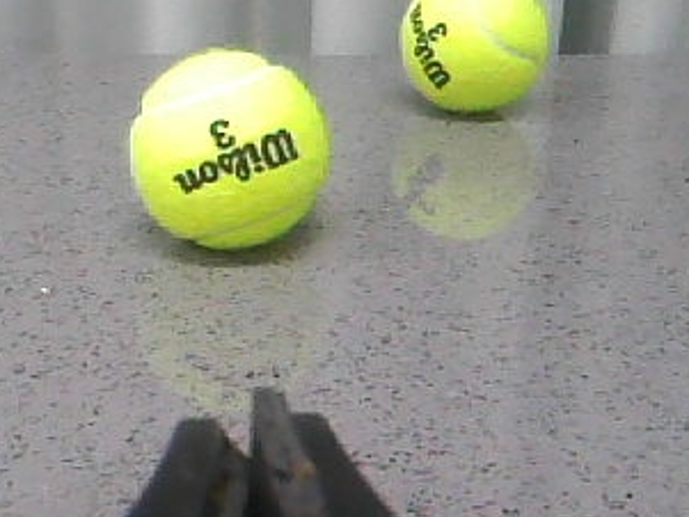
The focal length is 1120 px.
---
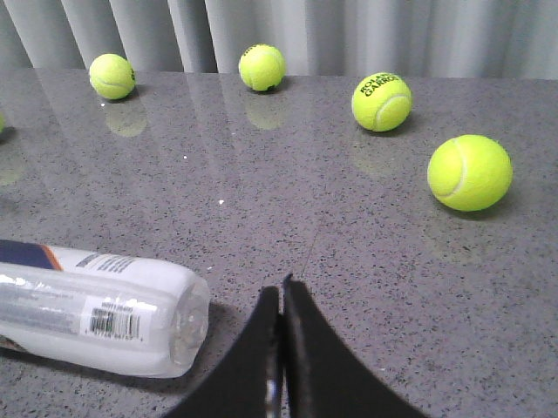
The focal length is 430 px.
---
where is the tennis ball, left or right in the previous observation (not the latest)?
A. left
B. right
A
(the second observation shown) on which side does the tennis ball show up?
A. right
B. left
A
